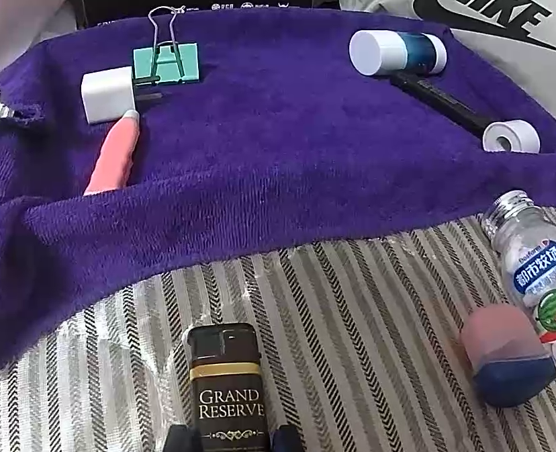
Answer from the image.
Work out how far the spot at column 267, row 402 is from the camera's viewpoint. -> 12.5 cm
Give me the range from the camera to the spot at column 39, row 338. -> 13.1 cm
In this picture, how far from the camera is the spot at column 530, row 239? -> 16.2 cm
Tell me the distance between the spot at column 530, row 47 and the spot at column 445, row 72. -> 9.5 cm
Ranking the spot at column 445, row 72 and the spot at column 430, row 131 by distance from the camera, which comes out farther? -> The spot at column 445, row 72
depth of the spot at column 172, row 391 -> 12.5 cm
How distant is the spot at column 39, row 338 from the spot at column 430, row 131? -> 24.4 cm
